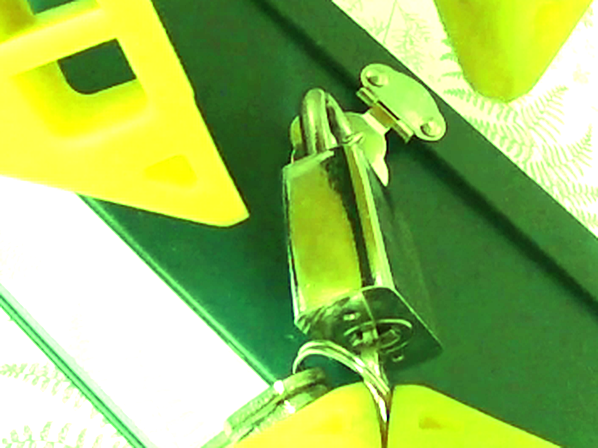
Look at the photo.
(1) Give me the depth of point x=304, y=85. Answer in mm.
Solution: 141 mm
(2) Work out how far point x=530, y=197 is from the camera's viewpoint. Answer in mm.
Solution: 140 mm
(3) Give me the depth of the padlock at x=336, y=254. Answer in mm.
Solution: 94 mm
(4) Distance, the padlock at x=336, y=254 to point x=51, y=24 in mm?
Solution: 48 mm
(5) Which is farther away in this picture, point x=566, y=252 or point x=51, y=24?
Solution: point x=566, y=252
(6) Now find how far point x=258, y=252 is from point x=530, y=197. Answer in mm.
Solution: 62 mm
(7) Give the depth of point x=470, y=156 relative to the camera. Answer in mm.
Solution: 141 mm
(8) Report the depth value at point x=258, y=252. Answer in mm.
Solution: 121 mm
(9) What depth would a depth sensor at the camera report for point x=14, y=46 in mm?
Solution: 63 mm
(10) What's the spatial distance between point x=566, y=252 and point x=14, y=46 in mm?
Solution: 111 mm
